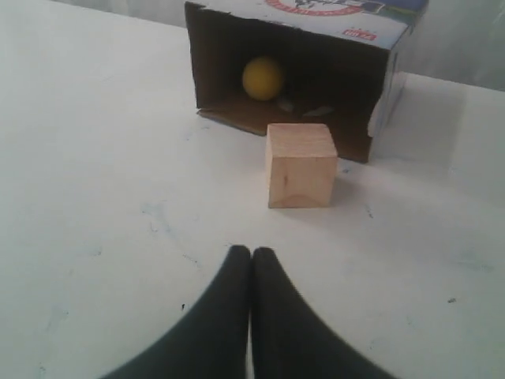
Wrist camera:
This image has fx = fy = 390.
Could you tell me the width of the yellow tennis ball in centimetres? Approx. 5.7 centimetres.
